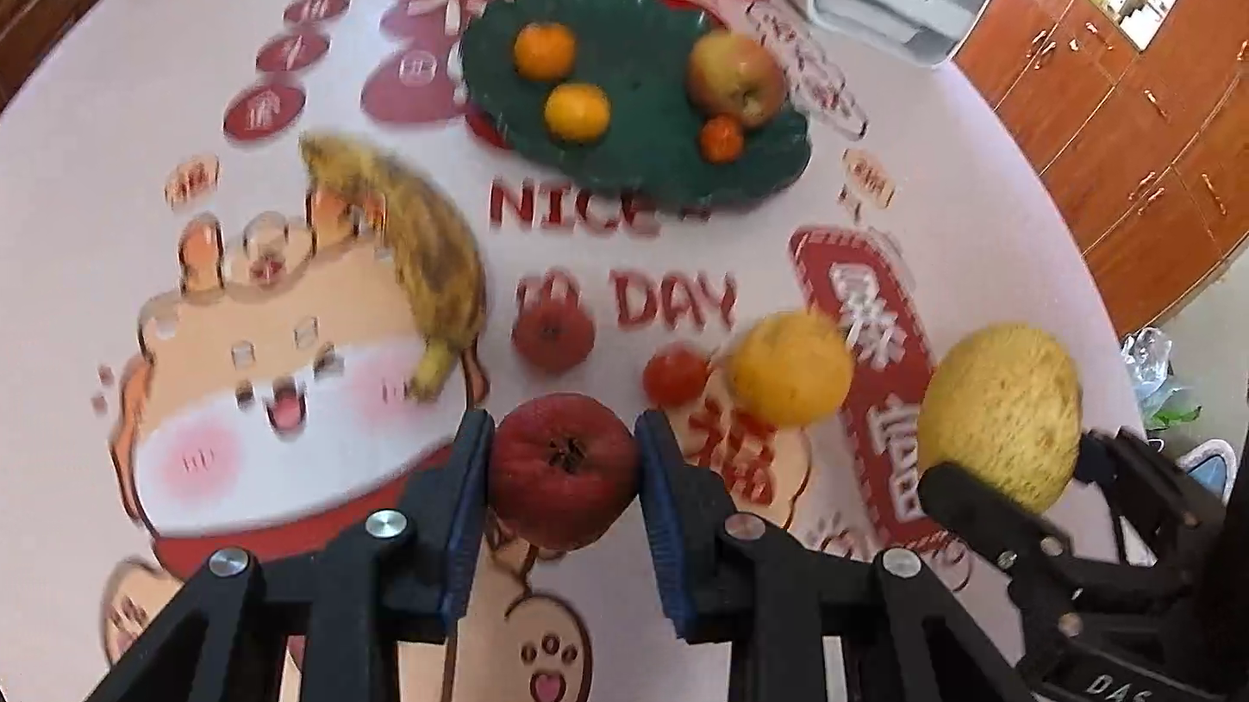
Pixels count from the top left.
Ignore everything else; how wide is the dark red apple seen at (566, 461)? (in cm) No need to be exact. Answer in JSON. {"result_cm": 3}
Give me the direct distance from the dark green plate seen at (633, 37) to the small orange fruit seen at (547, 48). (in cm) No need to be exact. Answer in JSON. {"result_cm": 10}
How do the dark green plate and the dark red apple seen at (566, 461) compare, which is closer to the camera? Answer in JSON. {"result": "dark red apple"}
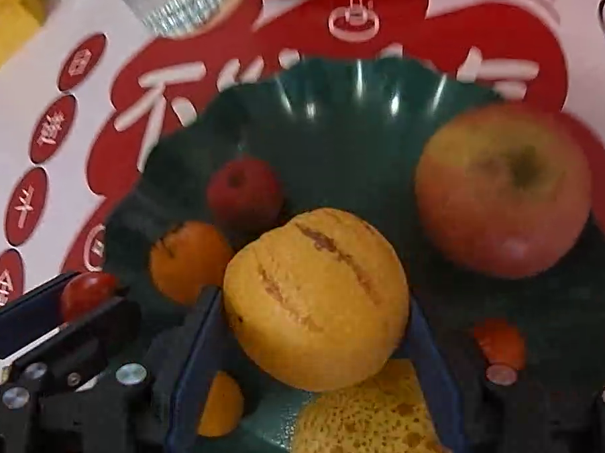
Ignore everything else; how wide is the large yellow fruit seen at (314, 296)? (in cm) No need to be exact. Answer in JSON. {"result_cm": 5}
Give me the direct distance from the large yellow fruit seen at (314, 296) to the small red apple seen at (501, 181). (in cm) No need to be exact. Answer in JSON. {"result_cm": 7}
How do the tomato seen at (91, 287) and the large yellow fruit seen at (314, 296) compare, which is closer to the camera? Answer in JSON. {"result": "large yellow fruit"}
